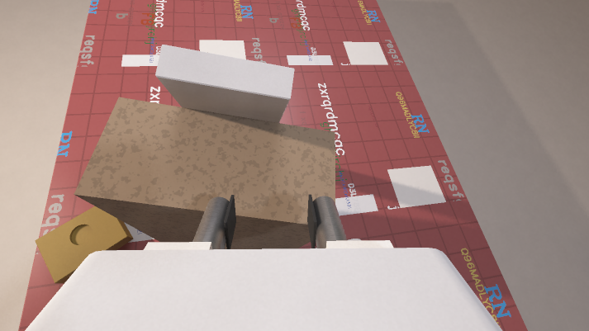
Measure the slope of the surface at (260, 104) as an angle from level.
72 deg
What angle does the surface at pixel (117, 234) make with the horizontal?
0 deg
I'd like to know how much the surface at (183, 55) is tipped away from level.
18 deg
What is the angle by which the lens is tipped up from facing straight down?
26 deg
